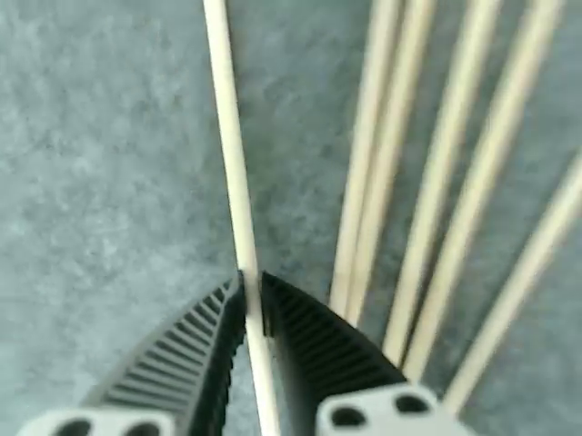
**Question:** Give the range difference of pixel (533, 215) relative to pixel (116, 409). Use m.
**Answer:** Around 0.043m, I think.

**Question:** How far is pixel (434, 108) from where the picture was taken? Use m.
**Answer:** I'd estimate 0.114m.

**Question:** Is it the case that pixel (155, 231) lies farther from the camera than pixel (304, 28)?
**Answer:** yes

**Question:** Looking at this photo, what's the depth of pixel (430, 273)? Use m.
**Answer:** Its depth is about 0.129m.

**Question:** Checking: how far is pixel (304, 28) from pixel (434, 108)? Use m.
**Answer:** approx 0.042m

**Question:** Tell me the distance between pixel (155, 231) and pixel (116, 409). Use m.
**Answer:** They're about 0.067m apart.

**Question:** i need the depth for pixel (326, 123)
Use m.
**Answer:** Roughly 0.119m from the viewpoint.

